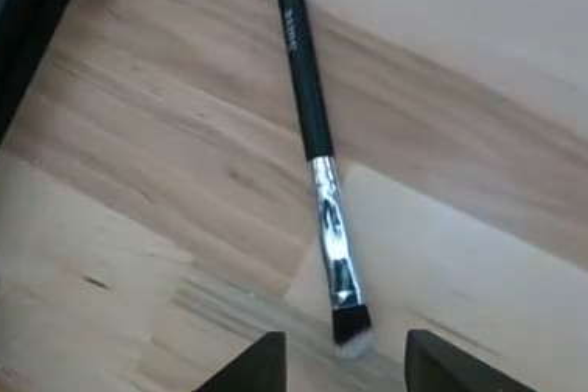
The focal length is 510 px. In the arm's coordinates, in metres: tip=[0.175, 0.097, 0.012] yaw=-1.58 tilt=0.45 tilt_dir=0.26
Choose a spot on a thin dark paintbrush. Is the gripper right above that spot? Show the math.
Thin dark paintbrush: pixel (319, 170)
Spot straight below the gripper: (357, 346)
Gap right in the picture ≈ -0.009 m
Gap up in the picture ≈ 0.049 m
Picture right, in the arm's axes = (cos(yaw), sin(yaw)) = (cos(-1.58), sin(-1.58)) = (-0.009, -1.000)
Picture up, in the arm's axes = (-sin(yaw), cos(yaw)) = (1.000, -0.009)
Move = gap right · picture right + gap up · picture up = -0.009 · (-0.009, -1.000) + 0.049 · (1.000, -0.009) = (0.049, 0.009) m
Goal = tip + move = (0.175, 0.097) + (0.049, 0.009) = (0.224, 0.106) m
Distance to move = √(0.049² + 0.009²) = 0.050 m
Lined up (within 0.02 m)? 0.050 ≥ 0.02, so no
